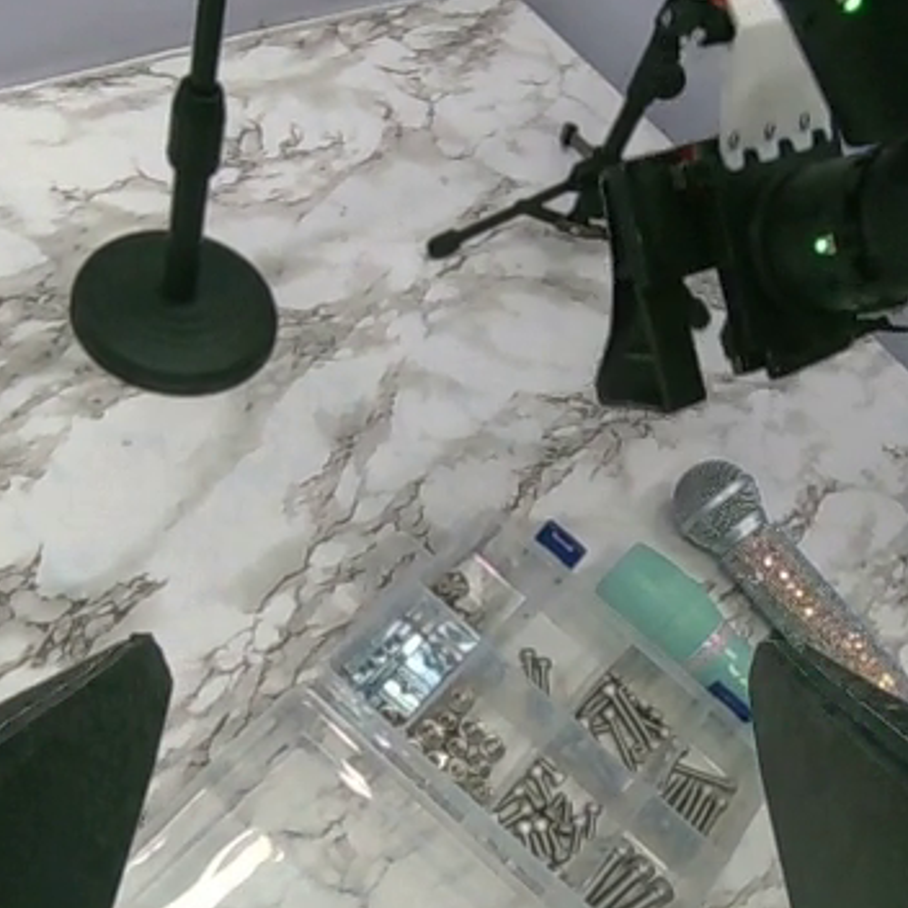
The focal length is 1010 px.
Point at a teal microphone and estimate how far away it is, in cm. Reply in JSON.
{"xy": [646, 589], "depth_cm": 53.6}
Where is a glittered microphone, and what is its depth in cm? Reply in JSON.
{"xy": [720, 517], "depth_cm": 57.4}
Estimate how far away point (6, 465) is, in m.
0.49
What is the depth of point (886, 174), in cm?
33.7
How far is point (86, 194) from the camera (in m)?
0.59
